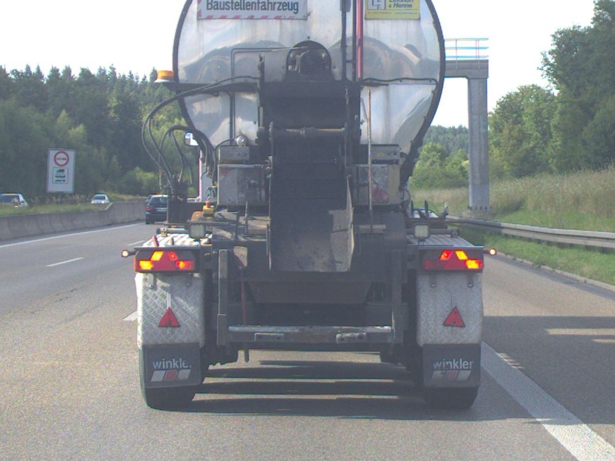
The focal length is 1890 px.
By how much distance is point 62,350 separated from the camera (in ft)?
61.6

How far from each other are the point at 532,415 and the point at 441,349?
82cm

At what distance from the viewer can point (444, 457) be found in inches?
438

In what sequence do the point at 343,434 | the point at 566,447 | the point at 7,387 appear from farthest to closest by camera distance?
1. the point at 7,387
2. the point at 343,434
3. the point at 566,447

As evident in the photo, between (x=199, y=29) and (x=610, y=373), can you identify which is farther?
(x=610, y=373)

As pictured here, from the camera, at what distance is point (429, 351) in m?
13.6

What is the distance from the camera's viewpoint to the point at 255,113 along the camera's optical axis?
1367cm

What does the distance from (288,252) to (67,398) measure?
2522mm

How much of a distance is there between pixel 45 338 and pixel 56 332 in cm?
60

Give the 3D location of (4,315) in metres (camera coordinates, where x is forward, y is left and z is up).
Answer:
(23.91, 3.82, -1.07)

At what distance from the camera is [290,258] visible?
42.3 feet

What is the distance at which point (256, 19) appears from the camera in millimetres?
13701

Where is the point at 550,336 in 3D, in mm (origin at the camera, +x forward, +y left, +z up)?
(20725, -2654, -1155)

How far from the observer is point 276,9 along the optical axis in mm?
13668

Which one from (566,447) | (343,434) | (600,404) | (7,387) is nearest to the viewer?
(566,447)

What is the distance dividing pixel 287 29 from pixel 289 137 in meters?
0.85

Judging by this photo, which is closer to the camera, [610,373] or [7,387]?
[7,387]

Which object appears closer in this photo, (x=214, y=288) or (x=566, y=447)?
(x=566, y=447)

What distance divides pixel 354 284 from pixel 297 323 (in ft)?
6.04

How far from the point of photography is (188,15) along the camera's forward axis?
43.7ft

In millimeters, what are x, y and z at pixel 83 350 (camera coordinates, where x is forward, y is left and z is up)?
(18727, 2215, -1180)

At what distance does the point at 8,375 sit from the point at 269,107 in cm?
402

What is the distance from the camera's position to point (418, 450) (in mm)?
11352
